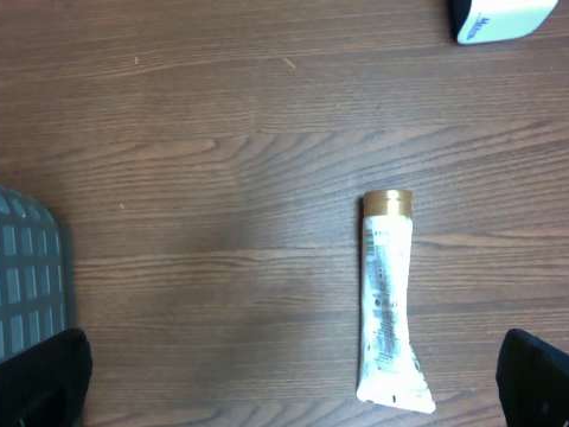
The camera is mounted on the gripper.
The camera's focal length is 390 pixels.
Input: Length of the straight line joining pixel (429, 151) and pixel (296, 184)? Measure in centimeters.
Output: around 15.0 centimetres
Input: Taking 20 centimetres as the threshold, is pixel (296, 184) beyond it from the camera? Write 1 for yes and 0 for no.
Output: 1
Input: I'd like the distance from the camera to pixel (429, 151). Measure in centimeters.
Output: around 42.0 centimetres
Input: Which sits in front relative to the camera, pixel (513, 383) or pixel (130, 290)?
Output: pixel (513, 383)
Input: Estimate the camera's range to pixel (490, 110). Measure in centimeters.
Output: around 42.3 centimetres
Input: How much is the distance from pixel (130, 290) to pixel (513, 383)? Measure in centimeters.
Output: around 39.7 centimetres
